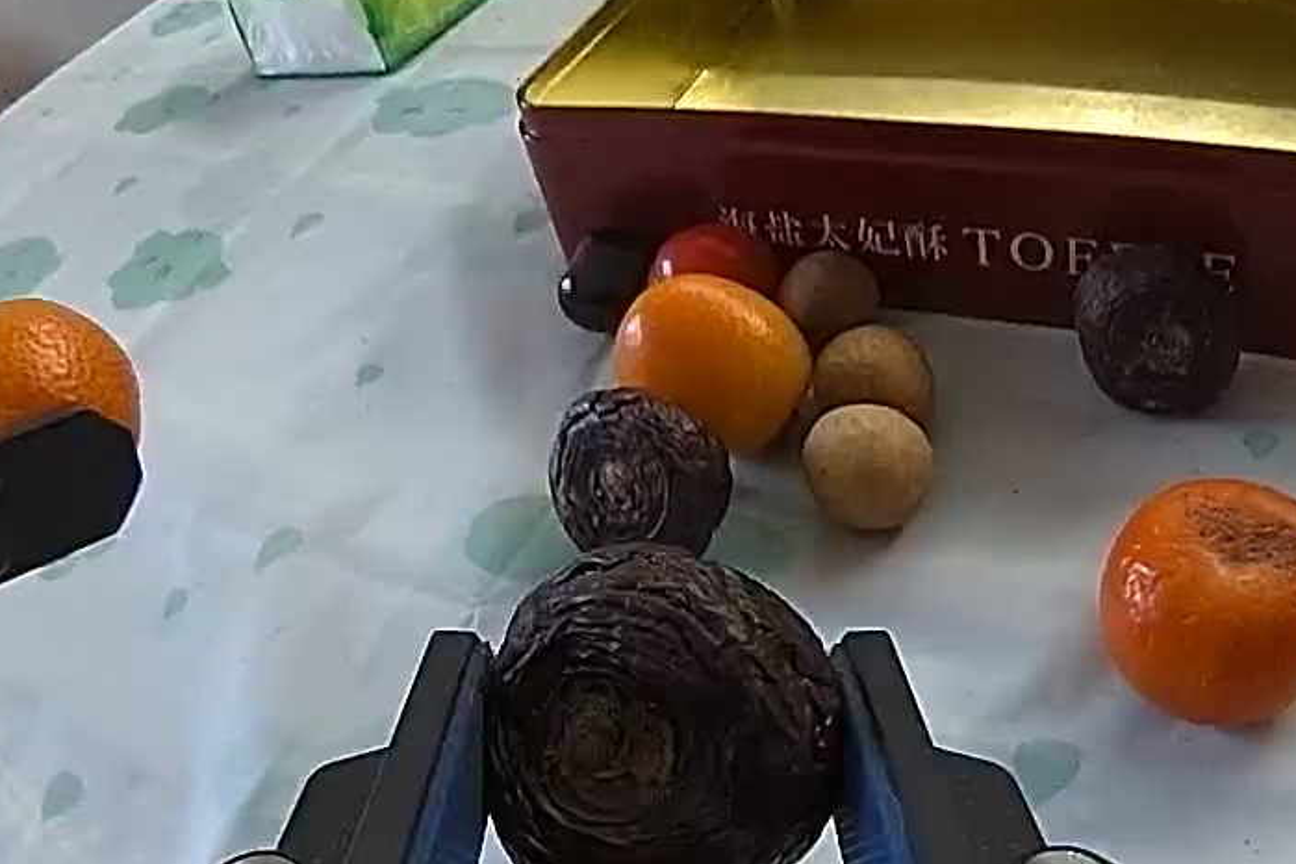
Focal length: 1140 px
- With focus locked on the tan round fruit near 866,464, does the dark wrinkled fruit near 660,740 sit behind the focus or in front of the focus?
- in front of the focus
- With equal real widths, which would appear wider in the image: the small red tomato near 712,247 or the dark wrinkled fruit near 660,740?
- the dark wrinkled fruit
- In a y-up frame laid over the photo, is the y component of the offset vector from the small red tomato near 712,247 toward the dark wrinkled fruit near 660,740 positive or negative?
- negative
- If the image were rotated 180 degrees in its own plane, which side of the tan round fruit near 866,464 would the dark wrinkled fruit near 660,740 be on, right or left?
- right
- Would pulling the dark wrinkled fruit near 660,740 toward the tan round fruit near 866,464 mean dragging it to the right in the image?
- yes
